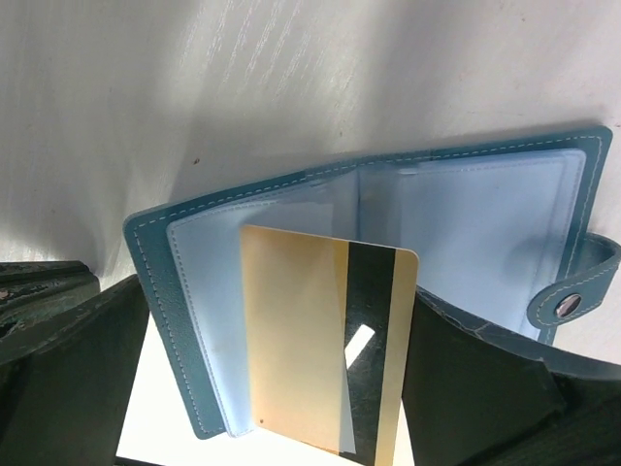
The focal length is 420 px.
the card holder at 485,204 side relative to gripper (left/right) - Right
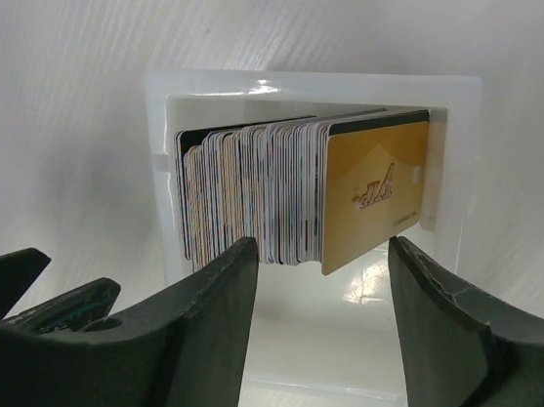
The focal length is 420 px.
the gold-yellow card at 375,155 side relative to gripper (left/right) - Right
